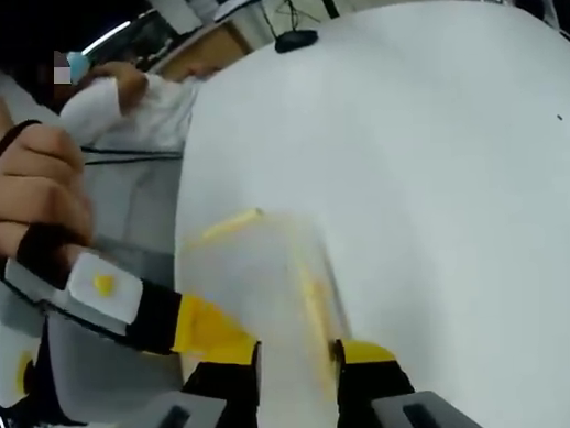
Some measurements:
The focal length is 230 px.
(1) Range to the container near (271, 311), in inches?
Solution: 7.9 in.
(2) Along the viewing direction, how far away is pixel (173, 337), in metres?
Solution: 0.062 m.
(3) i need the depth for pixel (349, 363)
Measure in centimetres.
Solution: 8.2 cm.
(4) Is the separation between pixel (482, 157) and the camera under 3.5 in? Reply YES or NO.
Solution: NO.
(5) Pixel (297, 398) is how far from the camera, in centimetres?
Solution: 15.6 cm.
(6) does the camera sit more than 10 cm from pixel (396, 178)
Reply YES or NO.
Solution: YES.
